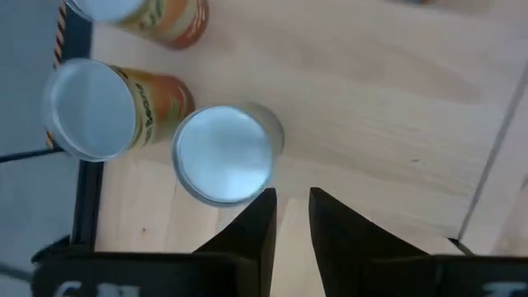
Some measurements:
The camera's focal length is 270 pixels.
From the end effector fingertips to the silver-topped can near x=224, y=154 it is 7.8 centimetres.
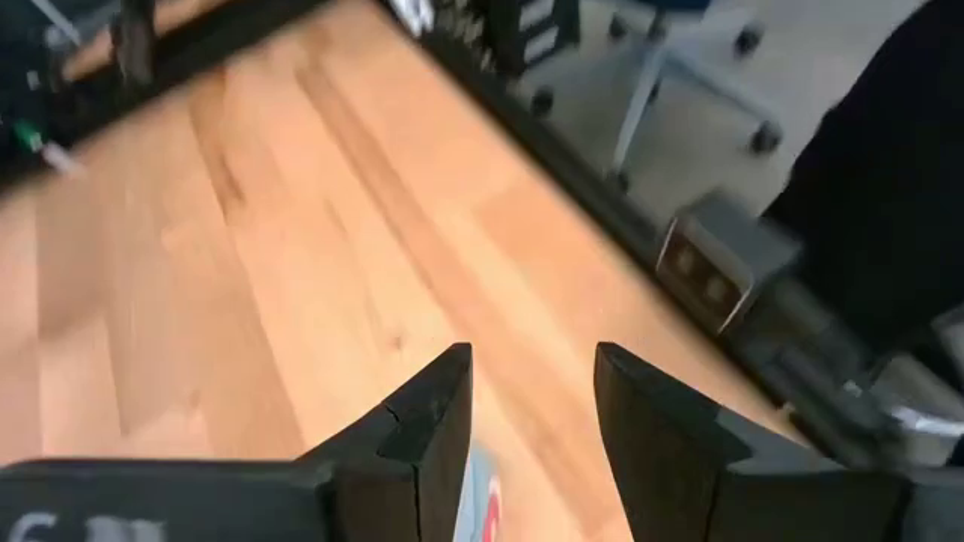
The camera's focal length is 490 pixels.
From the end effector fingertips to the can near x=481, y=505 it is 13.5 centimetres.
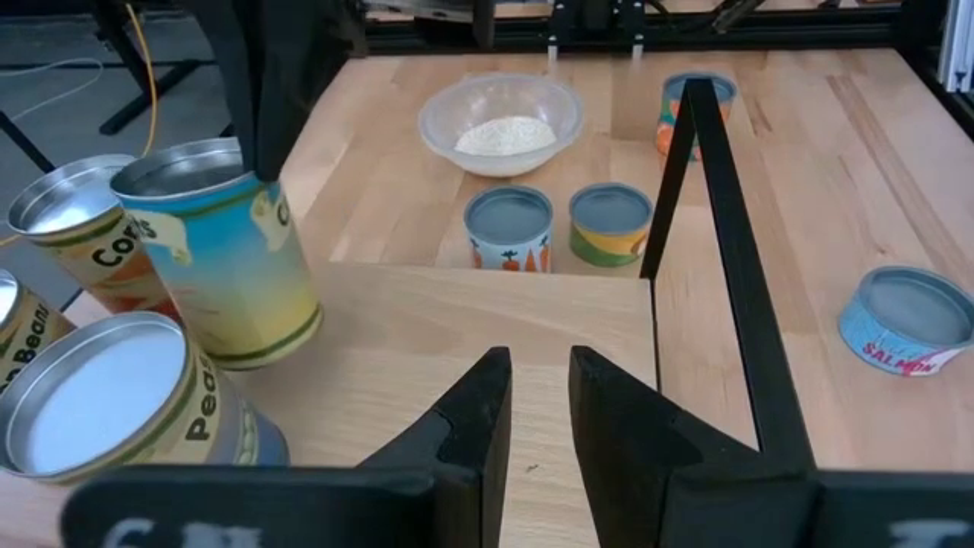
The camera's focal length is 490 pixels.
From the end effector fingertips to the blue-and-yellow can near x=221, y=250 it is 17.8 centimetres.
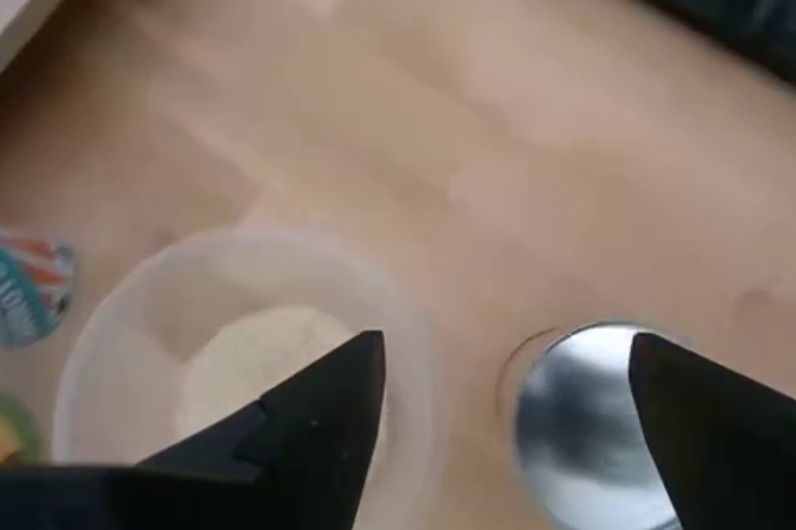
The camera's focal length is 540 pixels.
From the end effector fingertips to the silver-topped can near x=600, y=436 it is 7.6 centimetres.
